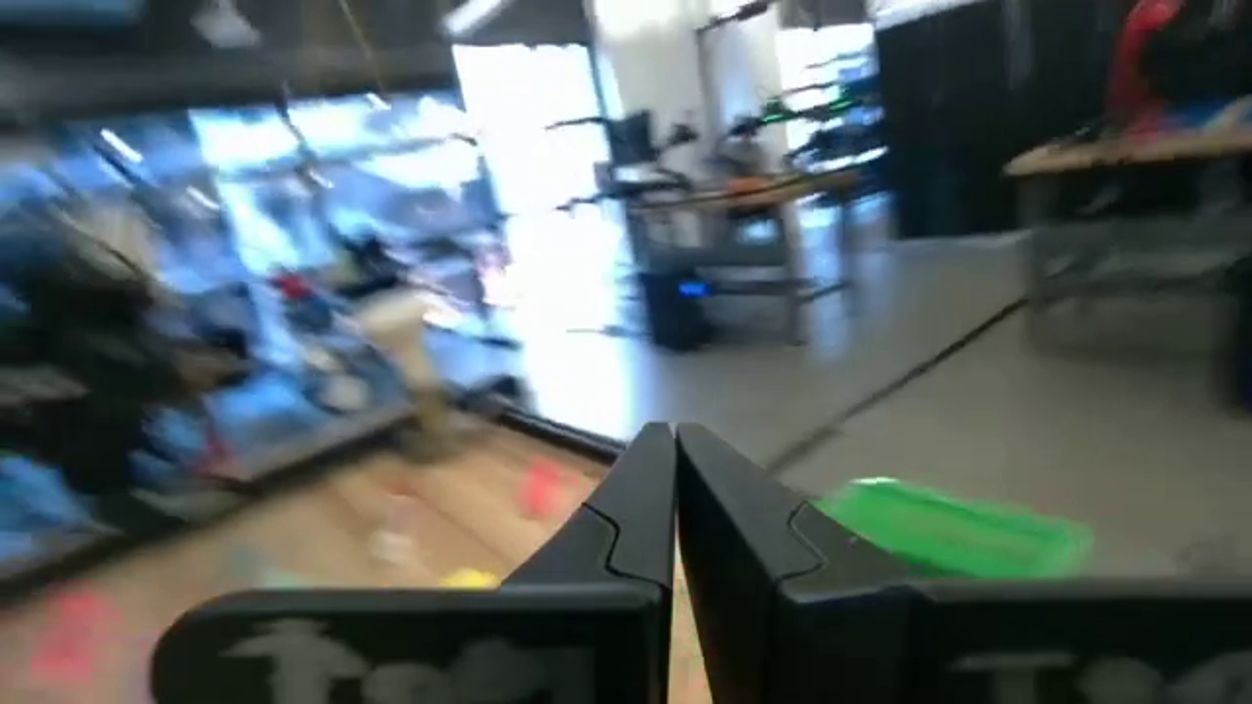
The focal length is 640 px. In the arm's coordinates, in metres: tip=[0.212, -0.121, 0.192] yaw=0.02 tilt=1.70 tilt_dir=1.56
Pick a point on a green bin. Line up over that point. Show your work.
Green bin: pixel (955, 528)
Going straight down, the gripper lands: below the image
Error right in the image ~ 0.128 m
Error up in the image ~ 0.200 m
Image right, in the arm's axes = (cos(yaw), sin(yaw)) = (cos(0.02), sin(0.02)) = (1.000, 0.020)
Image up, in the arm's axes = (-sin(yaw), cos(yaw)) = (-0.020, 1.000)
Move = error right * image right + error up * image up = 0.128 * (1.000, 0.020) + 0.200 * (-0.020, 1.000) = (0.124, 0.203) m
New position = tip + move = (0.212, -0.121) + (0.124, 0.203) = (0.336, 0.082) m
Distance to move = sqrt(0.124**2 + 0.203**2) = 0.238 m
Lined up already (within 0.02 m)? 0.238 >= 0.02, so no
